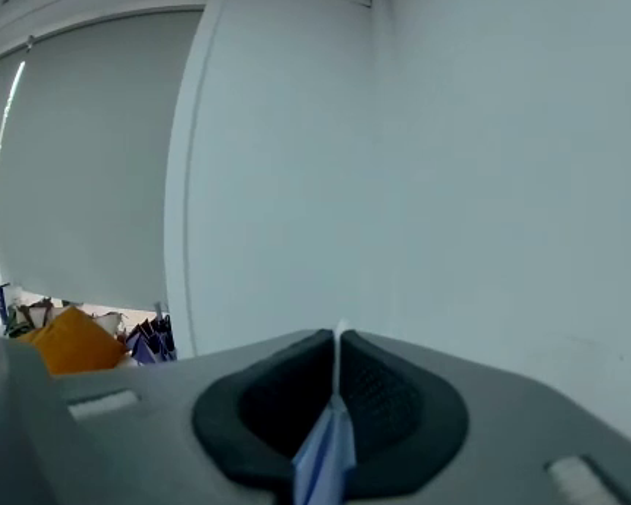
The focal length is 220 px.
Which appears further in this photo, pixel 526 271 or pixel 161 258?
pixel 161 258

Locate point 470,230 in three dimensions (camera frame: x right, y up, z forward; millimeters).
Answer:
(471, 57, 577)

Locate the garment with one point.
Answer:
(322,480)

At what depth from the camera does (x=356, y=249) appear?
3.589 ft

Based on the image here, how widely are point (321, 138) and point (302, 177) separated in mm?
221

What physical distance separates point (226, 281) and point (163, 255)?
399 mm

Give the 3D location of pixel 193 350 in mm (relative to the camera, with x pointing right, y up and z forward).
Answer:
(-605, -495, 1021)

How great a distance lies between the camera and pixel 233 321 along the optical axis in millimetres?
1045

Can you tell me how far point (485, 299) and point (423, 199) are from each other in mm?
434

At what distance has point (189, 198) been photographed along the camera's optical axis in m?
0.925

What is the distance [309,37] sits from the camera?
880 mm

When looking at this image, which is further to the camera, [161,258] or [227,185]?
[161,258]

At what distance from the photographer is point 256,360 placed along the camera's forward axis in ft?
0.261

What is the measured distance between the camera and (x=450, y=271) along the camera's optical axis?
2.194ft

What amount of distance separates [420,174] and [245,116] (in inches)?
32.99

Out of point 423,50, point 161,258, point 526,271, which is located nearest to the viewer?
point 526,271

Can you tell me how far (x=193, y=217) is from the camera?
3.089 feet

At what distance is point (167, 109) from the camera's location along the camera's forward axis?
36.67 inches
